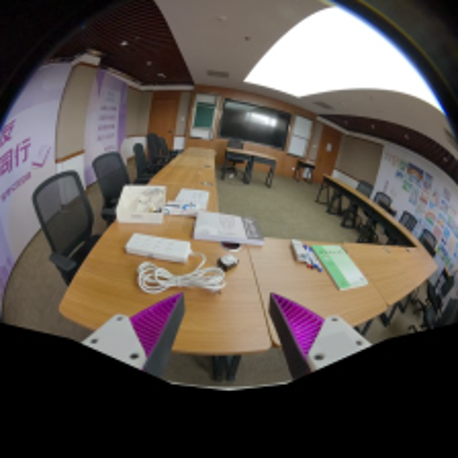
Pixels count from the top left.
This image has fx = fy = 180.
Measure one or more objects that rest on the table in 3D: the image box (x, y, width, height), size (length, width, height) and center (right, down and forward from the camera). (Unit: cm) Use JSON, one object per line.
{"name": "coiled white cable", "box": [137, 251, 90, 43], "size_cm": [24.8, 10.0, 5.4], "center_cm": [-13.7, 13.0, 47.4]}

